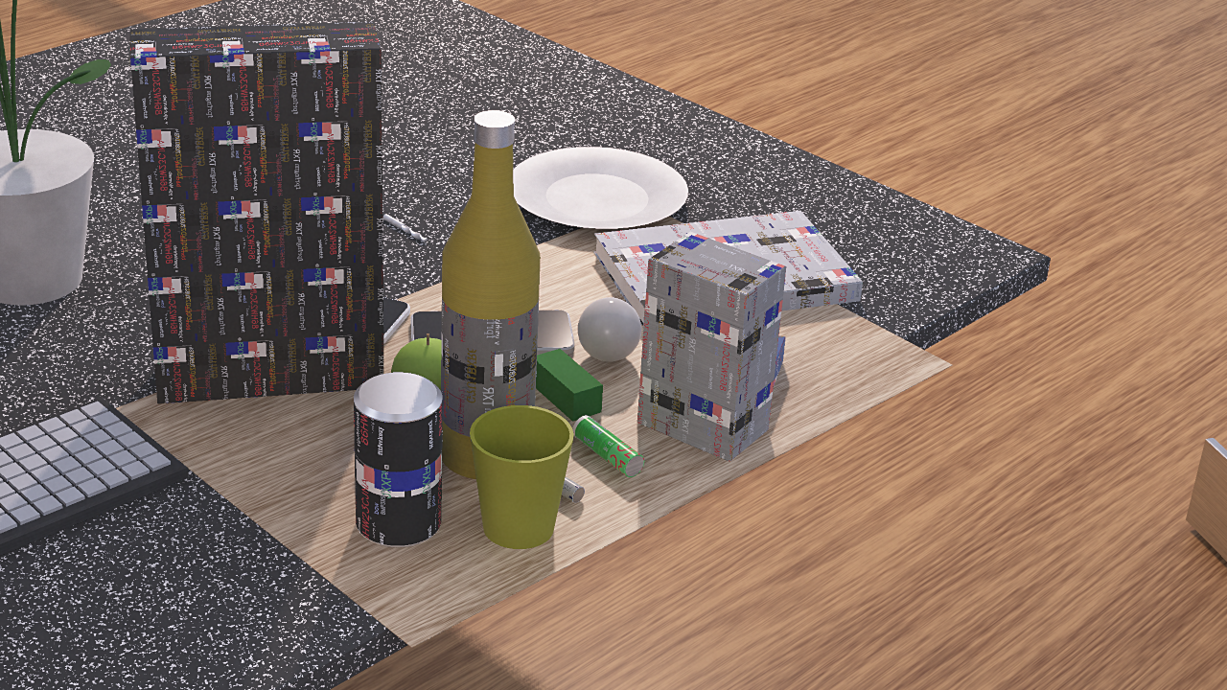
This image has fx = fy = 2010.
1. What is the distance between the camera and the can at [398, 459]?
Approximately 149 cm.
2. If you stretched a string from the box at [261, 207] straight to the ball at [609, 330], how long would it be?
Around 32 cm, point to point.
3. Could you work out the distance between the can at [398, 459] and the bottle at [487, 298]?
About 14 cm apart.
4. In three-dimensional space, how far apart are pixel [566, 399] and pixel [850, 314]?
approx 33 cm
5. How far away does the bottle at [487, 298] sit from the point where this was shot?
It's roughly 153 cm from the lens.
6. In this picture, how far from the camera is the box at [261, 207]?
That's 161 cm.
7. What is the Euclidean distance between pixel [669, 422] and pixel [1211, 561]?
Roughly 118 cm in a straight line.
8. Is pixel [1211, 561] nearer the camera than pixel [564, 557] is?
no
